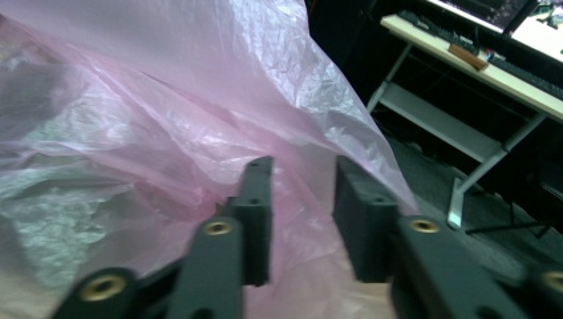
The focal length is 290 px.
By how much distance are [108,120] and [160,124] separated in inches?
1.25

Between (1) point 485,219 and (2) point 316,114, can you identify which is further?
(1) point 485,219

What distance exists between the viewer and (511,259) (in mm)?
1496

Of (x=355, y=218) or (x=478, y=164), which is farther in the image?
(x=478, y=164)

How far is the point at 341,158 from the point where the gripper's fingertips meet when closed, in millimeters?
17

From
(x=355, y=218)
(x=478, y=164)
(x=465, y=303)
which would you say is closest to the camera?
(x=465, y=303)

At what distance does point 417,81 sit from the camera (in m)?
1.786

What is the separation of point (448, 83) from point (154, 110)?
191.4 cm

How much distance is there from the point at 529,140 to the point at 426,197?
24.30 inches

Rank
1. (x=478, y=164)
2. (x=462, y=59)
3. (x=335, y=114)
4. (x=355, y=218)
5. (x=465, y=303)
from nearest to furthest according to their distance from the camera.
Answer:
(x=465, y=303), (x=355, y=218), (x=335, y=114), (x=462, y=59), (x=478, y=164)

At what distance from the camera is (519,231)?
5.543 ft

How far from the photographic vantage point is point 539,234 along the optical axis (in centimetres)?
170.4

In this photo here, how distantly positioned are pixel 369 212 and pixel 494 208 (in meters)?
2.191

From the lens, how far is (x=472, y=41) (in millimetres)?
1439

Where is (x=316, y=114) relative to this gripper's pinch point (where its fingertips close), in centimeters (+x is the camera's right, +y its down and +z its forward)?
(0.8, -2.7, 2.2)

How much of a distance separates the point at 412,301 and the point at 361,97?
80.50 inches

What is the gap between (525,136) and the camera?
147.4cm

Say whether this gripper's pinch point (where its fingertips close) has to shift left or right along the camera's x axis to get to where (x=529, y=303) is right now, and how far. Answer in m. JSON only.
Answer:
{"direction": "right", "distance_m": 0.041}

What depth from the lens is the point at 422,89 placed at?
1.791 m

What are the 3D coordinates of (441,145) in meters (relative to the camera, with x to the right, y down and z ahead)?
(1.094, -0.095, 1.959)

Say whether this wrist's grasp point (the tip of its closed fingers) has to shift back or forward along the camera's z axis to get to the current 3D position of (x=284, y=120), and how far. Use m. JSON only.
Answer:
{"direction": "forward", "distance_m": 0.034}

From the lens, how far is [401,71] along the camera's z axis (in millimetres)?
1794

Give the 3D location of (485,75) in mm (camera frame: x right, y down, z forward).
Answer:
(819, -338, 1147)

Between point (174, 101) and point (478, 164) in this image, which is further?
point (478, 164)

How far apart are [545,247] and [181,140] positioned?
7.290 ft

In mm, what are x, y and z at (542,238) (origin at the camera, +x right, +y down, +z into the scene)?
(1558, 471, 1709)

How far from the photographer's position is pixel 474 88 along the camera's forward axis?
63.91 inches
